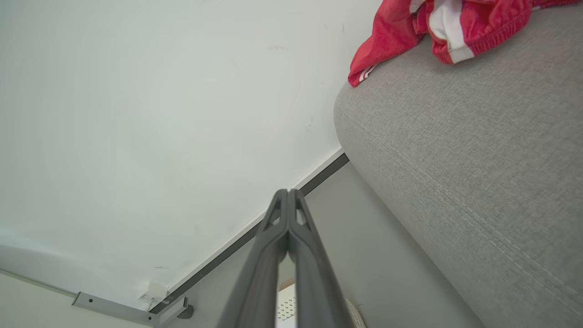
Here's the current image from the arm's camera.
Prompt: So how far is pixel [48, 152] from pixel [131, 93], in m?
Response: about 0.312 meters

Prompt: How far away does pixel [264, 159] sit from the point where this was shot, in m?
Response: about 0.743 meters

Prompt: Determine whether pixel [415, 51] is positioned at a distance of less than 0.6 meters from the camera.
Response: yep

